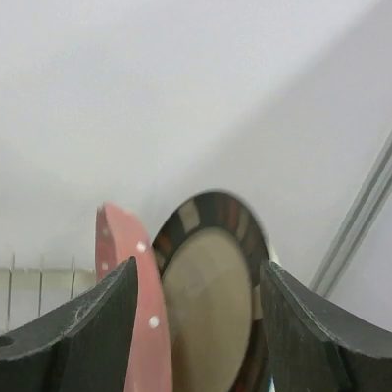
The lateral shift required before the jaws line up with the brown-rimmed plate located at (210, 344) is 0.8 cm to the right.
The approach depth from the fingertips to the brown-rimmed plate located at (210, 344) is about 3.7 cm.
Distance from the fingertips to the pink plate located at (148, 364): 10.9 cm.
